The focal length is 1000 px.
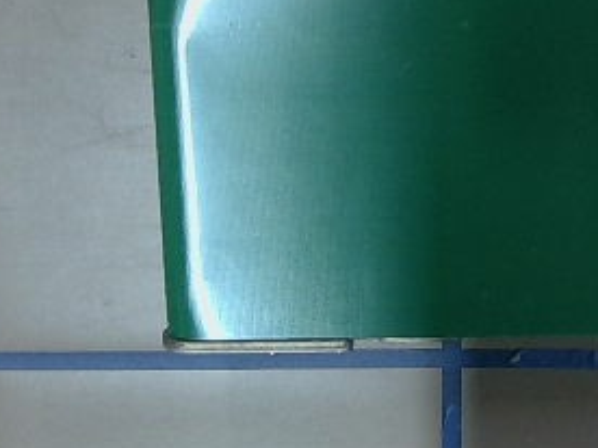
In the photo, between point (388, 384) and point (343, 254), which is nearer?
point (343, 254)

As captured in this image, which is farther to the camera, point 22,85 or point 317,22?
point 22,85

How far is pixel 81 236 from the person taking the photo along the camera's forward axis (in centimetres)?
50.0

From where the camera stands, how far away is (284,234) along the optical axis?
1.359 ft

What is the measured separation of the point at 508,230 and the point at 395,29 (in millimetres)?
94

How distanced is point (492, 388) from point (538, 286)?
106 mm

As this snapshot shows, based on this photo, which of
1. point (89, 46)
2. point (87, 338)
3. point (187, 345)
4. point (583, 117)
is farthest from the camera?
point (87, 338)

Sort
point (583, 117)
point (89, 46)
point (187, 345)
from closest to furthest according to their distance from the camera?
point (583, 117), point (187, 345), point (89, 46)

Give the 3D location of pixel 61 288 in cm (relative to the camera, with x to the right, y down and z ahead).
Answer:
(-11.6, 3.1, 50.8)

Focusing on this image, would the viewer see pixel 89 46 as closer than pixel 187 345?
No

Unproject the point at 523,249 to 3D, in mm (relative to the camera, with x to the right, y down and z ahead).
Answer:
(92, 11, 407)

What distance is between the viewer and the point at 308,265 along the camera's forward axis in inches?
16.38

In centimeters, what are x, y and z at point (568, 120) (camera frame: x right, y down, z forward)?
(10.8, -4.1, 39.3)

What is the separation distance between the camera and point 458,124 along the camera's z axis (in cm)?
39.7

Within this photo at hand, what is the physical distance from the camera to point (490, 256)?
16.09 inches

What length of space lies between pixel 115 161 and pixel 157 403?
0.125 m

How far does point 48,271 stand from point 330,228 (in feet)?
0.543

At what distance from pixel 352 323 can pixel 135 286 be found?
0.132 metres

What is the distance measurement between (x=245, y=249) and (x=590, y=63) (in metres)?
0.158

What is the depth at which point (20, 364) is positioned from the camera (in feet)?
1.706

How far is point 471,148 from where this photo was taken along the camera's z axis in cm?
39.9

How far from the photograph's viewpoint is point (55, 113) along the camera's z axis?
48.5cm

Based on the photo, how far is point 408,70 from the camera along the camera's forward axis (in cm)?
39.4
